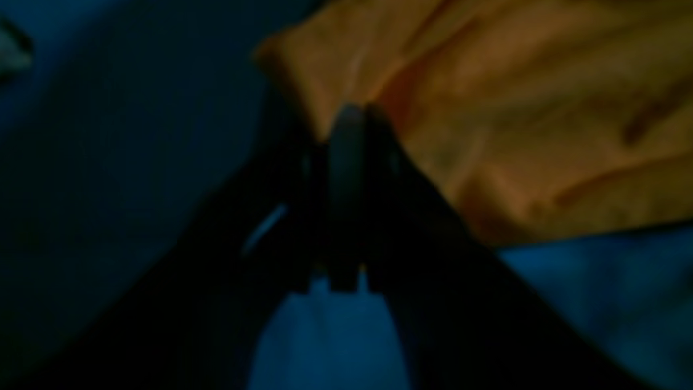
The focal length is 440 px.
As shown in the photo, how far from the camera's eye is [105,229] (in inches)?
5.76

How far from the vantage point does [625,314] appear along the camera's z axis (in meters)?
0.17

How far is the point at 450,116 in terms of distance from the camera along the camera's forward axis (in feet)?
0.46

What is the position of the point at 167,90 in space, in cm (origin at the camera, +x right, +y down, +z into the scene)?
(-6.0, -3.5, 14.4)

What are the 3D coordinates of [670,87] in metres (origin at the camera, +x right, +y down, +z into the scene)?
(0.111, -0.037, 0.148)

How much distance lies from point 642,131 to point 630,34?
34 mm

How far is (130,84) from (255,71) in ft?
0.14

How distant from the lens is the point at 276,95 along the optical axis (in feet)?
0.49

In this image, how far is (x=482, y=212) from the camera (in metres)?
0.15

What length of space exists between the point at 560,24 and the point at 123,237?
0.542 feet

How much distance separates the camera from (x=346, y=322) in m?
0.16

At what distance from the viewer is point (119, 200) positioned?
0.15 metres

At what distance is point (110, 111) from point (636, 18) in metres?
0.18

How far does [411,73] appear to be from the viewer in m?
0.14

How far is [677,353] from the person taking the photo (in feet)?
0.58

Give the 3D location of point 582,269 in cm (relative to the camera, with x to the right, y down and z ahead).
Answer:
(8.9, 2.8, 16.7)

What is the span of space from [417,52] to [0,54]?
129 millimetres

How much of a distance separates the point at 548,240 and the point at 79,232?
0.16 metres
